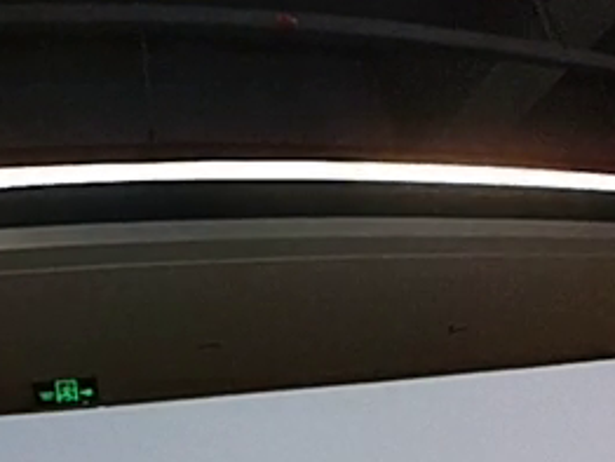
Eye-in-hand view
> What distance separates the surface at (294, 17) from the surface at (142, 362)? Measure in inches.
48.3 inches.
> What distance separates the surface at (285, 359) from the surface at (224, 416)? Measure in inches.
82.6 inches.
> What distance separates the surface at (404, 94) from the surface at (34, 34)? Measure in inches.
51.9 inches.
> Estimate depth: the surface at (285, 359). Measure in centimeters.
273.0 centimeters.
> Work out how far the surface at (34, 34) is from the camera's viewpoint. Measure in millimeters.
2374 millimeters.
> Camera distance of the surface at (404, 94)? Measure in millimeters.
2879 millimeters.
